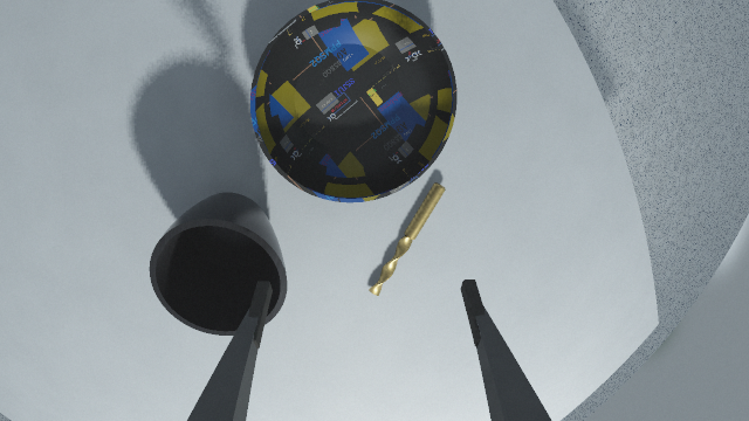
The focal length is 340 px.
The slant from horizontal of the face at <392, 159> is 49°.
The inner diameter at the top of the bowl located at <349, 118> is 113 mm.
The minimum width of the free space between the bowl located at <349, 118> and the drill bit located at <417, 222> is 37 mm.
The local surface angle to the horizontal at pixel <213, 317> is 85°.
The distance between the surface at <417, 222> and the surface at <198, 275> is 162 mm.
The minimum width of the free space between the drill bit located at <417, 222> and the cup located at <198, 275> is 86 mm.
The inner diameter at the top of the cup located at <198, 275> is 72 mm.
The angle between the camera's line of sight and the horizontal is 61°.
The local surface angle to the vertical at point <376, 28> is 43°.
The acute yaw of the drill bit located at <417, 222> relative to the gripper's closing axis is 61°.
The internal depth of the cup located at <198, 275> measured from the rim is 57 mm.
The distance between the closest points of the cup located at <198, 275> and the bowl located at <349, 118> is 27 mm.
